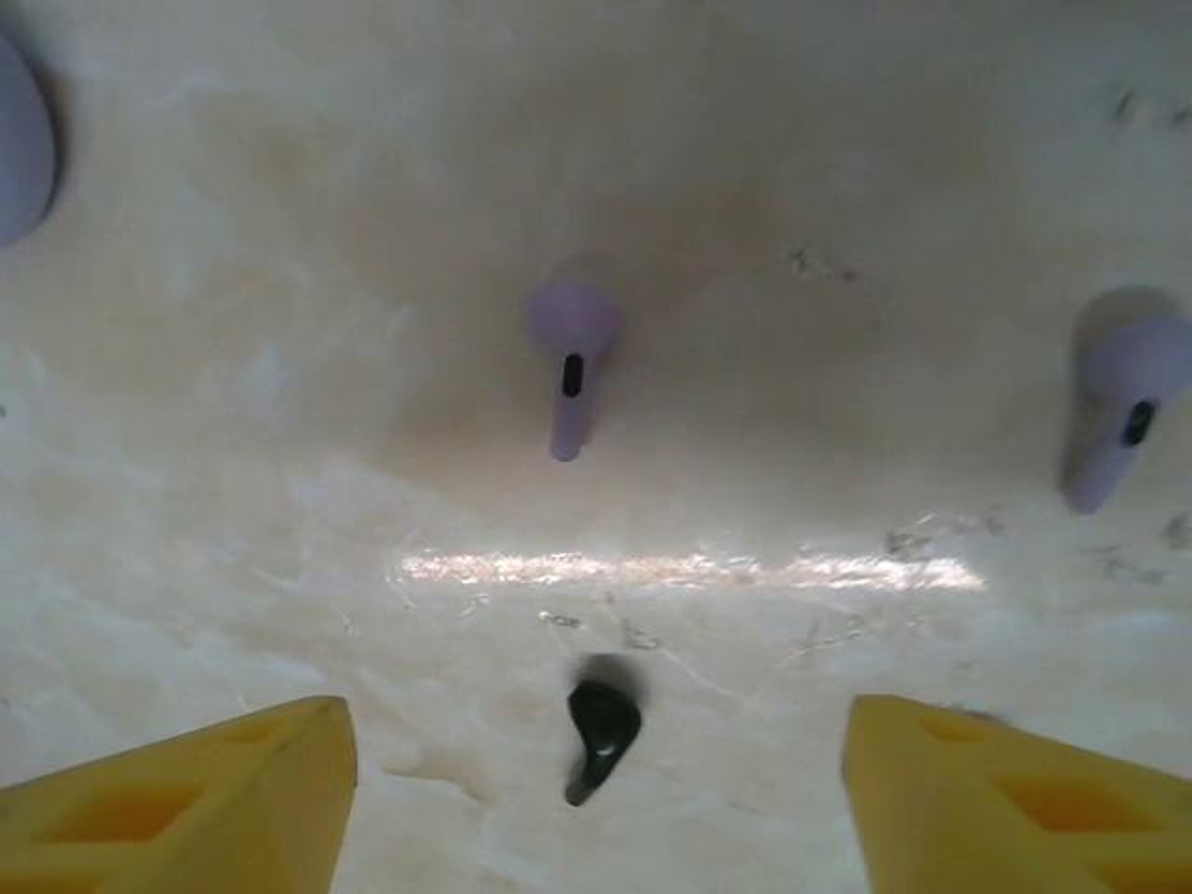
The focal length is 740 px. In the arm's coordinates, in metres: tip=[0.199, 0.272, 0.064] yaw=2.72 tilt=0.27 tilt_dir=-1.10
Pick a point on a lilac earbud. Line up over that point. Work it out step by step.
Lilac earbud: at (572, 317)
Spot straight below the gripper: (657, 556)
Error right in the picture ≈ -0.015 m
Error up in the picture ≈ 0.047 m
Picture right, in the arm's axes = (cos(yaw), sin(yaw)) = (cos(2.72), sin(2.72)) = (-0.912, 0.409)
Picture up, in the arm's axes = (-sin(yaw), cos(yaw)) = (-0.409, -0.912)
Move = error right × picture right + error up × picture up = -0.015 × (-0.912, 0.409) + 0.047 × (-0.409, -0.912) = (-0.006, -0.049) m
Goal = tip + move = (0.199, 0.272) + (-0.006, -0.049) = (0.193, 0.223) m
Distance to move = √((-0.006)² + (-0.049)²) = 0.049 m
Lined up to begin with (within 0.02 m)? 0.049 ≥ 0.02, so no
